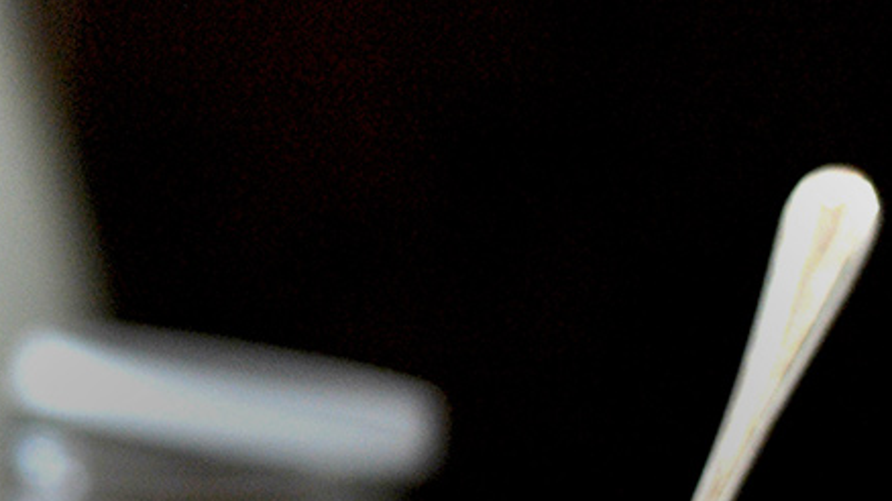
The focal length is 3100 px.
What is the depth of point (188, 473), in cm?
52.7
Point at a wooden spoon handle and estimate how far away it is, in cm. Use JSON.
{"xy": [762, 379], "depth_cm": 36.5}
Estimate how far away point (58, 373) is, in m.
0.530
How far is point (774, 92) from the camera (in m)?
0.727
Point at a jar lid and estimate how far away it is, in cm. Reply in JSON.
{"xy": [233, 402], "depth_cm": 52.3}
